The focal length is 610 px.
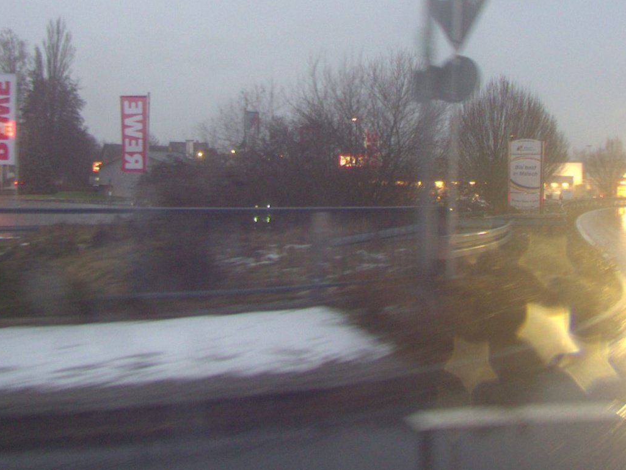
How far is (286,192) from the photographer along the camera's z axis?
75.3 ft

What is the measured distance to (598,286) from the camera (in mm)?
8888

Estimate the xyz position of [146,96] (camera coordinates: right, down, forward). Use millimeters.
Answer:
(-8866, -7084, 31191)

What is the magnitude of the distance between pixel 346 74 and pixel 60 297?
1243cm

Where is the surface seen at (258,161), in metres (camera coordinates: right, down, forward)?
(-1.98, -2.55, 21.57)

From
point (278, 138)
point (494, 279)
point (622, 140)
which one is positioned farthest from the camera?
point (622, 140)

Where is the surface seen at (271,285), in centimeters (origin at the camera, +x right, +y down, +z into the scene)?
(-75, 84, 1066)

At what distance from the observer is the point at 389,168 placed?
23106 millimetres

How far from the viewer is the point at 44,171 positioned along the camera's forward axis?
6980cm

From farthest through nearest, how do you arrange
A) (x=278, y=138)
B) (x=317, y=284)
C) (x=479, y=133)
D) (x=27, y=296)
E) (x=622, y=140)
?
1. (x=622, y=140)
2. (x=479, y=133)
3. (x=278, y=138)
4. (x=27, y=296)
5. (x=317, y=284)

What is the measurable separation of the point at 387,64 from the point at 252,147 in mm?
10966

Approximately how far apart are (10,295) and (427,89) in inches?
536

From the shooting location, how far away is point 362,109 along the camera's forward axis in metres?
20.7

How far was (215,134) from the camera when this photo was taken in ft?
68.8

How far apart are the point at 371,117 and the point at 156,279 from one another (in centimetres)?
1534

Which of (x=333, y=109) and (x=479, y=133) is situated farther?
(x=479, y=133)

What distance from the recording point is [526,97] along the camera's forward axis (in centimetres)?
3410

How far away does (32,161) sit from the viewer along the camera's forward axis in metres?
69.3

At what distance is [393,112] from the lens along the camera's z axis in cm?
1989

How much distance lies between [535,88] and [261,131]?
58.0ft

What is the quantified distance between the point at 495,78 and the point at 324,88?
16.7 meters

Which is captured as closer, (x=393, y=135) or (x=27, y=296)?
(x=27, y=296)

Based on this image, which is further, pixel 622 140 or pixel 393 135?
pixel 622 140
